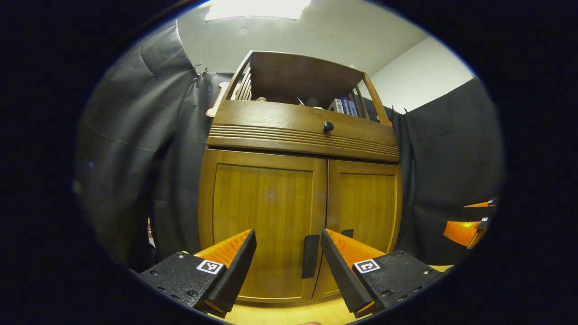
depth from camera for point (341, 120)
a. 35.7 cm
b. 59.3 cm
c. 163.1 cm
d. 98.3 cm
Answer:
a.
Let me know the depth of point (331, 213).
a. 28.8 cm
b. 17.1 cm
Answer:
a.
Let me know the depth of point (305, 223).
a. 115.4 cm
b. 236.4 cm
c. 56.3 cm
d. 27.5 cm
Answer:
d.
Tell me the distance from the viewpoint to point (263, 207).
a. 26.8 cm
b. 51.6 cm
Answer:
a.
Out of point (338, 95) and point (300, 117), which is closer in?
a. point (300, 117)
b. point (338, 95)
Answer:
a.
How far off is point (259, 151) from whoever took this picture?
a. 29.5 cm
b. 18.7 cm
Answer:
a.
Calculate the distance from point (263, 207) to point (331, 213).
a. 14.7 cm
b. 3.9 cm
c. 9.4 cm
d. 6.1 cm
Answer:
a.
